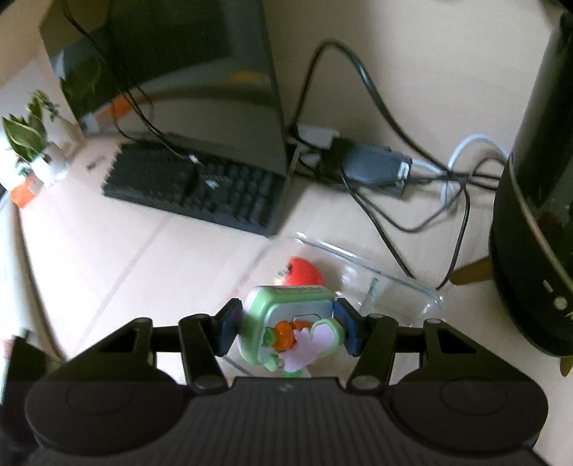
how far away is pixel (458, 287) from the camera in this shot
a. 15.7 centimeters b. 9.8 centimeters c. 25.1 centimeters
c
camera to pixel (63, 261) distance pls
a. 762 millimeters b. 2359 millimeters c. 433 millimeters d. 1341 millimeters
c
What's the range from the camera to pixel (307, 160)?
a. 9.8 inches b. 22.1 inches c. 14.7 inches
c
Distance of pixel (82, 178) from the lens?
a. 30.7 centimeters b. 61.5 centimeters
b
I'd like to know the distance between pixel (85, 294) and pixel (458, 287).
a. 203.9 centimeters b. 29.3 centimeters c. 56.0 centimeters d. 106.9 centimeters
c
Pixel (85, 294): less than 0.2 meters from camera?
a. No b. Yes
a
